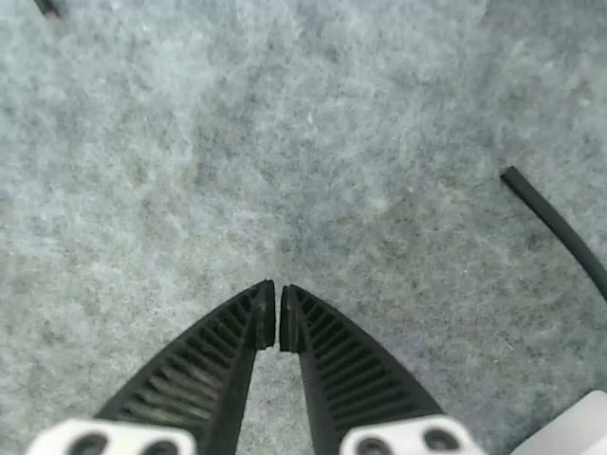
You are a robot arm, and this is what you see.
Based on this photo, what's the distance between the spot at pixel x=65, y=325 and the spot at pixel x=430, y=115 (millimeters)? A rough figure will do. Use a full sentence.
Taking depth into account, the spot at pixel x=65, y=325 and the spot at pixel x=430, y=115 are 125 mm apart.
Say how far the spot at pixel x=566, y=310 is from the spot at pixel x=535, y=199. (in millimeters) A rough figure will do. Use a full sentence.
The spot at pixel x=535, y=199 lies at a distance from the spot at pixel x=566, y=310 of about 38 mm.
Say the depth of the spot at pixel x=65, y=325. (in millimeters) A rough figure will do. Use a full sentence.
The photo places the spot at pixel x=65, y=325 at a depth of 130 mm.
